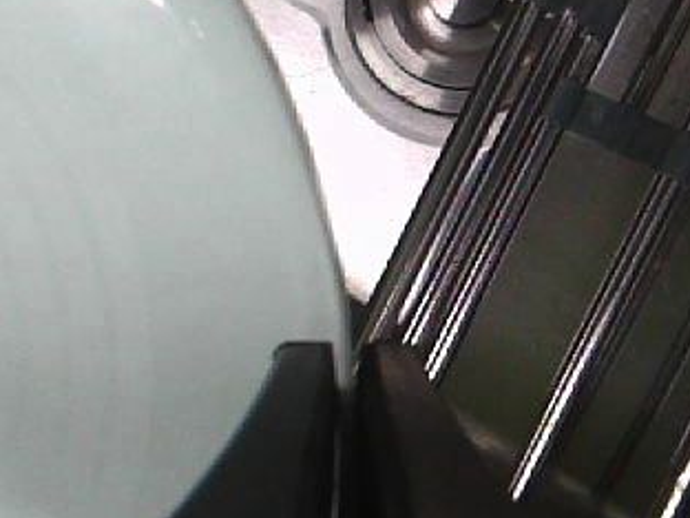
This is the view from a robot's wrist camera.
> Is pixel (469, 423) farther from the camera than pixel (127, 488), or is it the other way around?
pixel (469, 423)
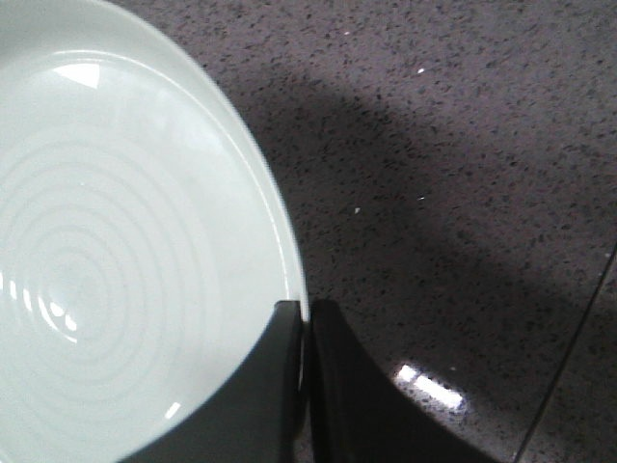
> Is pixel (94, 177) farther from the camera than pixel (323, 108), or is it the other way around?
pixel (323, 108)
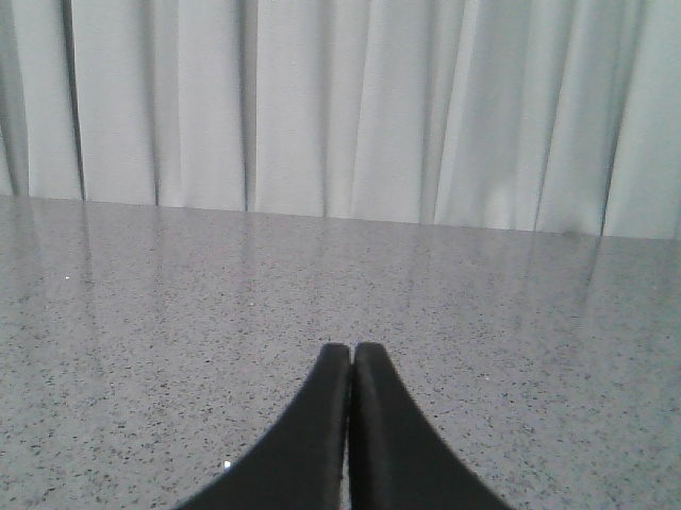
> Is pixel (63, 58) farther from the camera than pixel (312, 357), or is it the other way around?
pixel (63, 58)
